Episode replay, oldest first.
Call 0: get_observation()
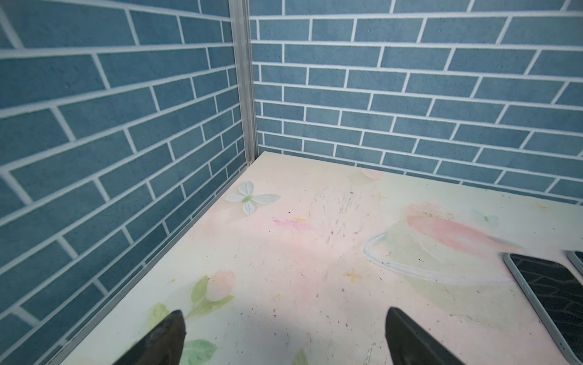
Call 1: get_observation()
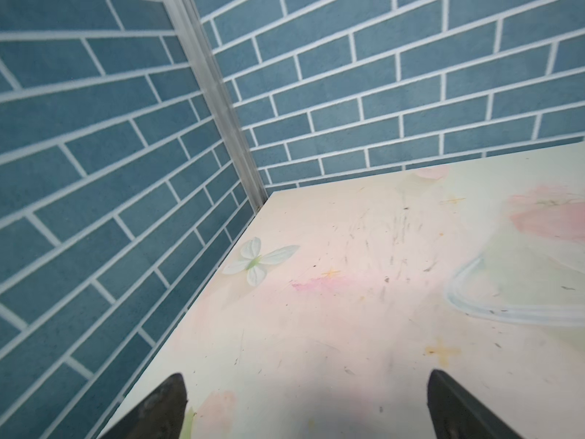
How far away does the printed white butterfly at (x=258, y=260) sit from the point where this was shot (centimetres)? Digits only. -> 36.7
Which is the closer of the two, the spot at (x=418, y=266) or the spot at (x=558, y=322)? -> spot at (x=558, y=322)
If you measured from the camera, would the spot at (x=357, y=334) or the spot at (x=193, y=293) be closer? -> spot at (x=357, y=334)
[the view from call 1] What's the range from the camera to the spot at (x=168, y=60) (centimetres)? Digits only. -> 41.3
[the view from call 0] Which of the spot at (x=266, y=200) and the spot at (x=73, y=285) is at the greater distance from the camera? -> spot at (x=266, y=200)
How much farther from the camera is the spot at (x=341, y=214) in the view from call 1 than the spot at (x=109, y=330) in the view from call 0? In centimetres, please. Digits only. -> 14.6
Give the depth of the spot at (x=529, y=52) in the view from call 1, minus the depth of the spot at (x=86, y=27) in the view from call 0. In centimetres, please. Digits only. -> 9.8
